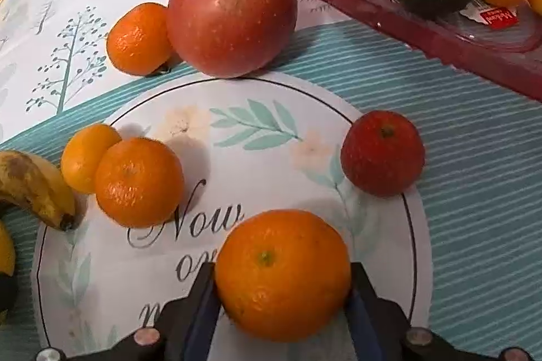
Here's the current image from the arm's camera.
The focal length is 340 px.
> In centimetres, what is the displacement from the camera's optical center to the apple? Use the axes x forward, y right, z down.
(13.3, -2.1, -7.1)
